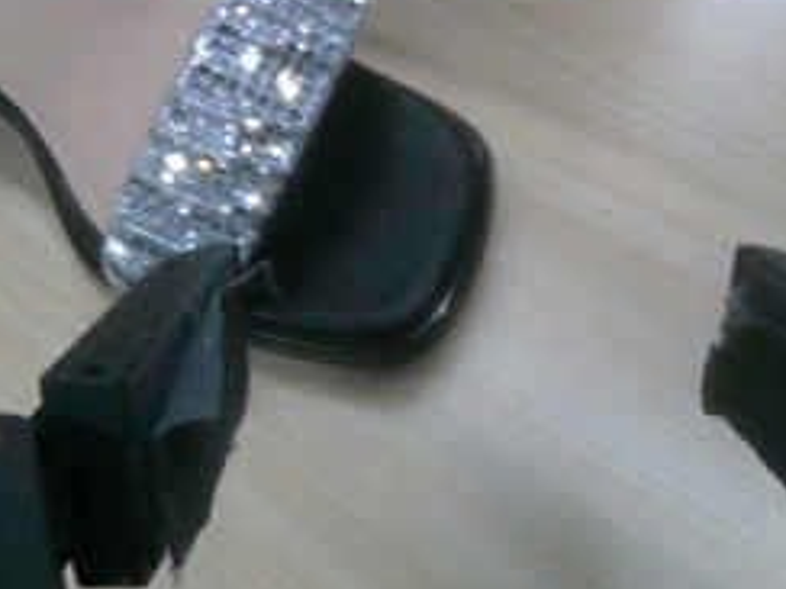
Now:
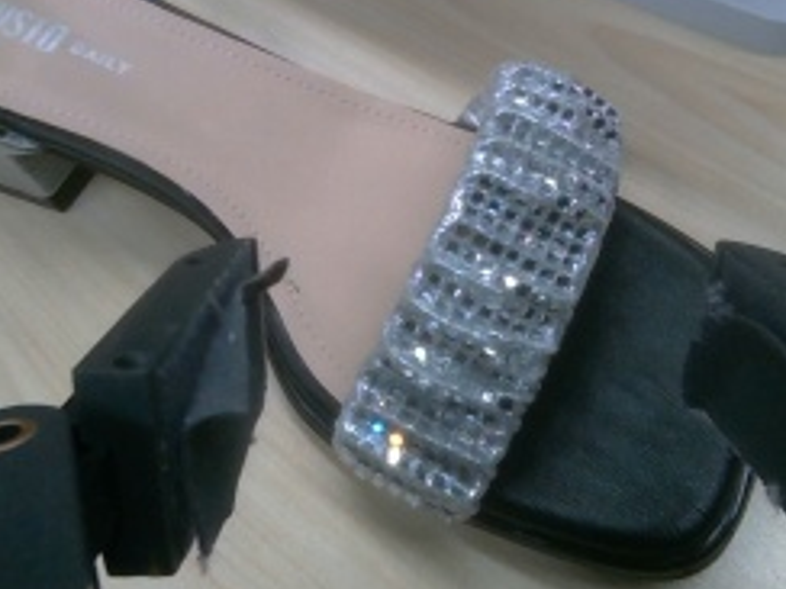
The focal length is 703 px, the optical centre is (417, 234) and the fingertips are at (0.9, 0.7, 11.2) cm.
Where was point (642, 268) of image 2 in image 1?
[390, 125]
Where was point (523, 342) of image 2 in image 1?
[254, 160]
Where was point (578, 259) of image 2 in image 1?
[309, 96]
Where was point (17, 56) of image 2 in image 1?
out of view
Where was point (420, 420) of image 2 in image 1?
[170, 232]
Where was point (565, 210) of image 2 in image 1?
[296, 55]
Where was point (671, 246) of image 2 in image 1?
[418, 107]
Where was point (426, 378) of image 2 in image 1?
[171, 193]
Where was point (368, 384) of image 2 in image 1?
[125, 207]
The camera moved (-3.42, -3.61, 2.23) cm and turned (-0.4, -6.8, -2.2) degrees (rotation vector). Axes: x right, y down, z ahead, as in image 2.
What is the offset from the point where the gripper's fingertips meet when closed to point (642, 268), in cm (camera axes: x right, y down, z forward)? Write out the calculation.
Same point in image 1: (390, 125)
Lens distortion: small
Corrected for the turn = (390, 125) rotated by (0.4, 6.8, 2.2) degrees = (478, 120)
Shift in x = 478 - 642 = -164 px
Pixels from centre = 478 - 417 = 61 px
Depth = (focal length * move right - pixels from centre * move ahead) / shift = (703 * (-3.42) - 61 * 2.23) / (-164) = (-2404.26 - 136.03) / (-164) = -2540.29 / (-164) = 15.5 cm
Right of the camera = (x - centre x) * depth / focal length = (642 - 417) * 15.5 / 703 = 5.0 cm
Down from the camera = (y - centre y) * depth / focal length = (268 - 234) * 15.5 / 703 = 0.7 cm
Offset = (right, down, depth) - fingertips = (5.0, 0.7, 15.5) - (0.9, 0.7, 11.2) = (4.1, 0.0, 4.3) cm
Is that point where the fingertips would close? no
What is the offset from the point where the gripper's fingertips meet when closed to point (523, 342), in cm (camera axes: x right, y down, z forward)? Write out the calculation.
Same point in image 1: (254, 160)
Lens distortion: small
Corrected for the turn = (254, 160) rotated by (0.4, 6.8, 2.2) degrees = (343, 152)
Shift in y = 152 - 342 = -190 px
Pixels from centre = 152 - 234 = -82 px
Depth = (focal length * move down - pixels from centre * move ahead) / shift = (703 * (-3.61) - (-82) * 2.23) / (-190) = (-2537.83 - (-182.86)) / (-190) = -2354.97 / (-190) = 12.4 cm
Right of the camera = (x - centre x) * depth / focal length = (523 - 417) * 12.4 / 703 = 1.9 cm
Down from the camera = (y - centre y) * depth / focal length = (342 - 234) * 12.4 / 703 = 1.9 cm
Offset = (right, down, depth) - fingertips = (1.9, 1.9, 12.4) - (0.9, 0.7, 11.2) = (1.0, 1.2, 1.2) cm
Is that point where the fingertips would close? maybe
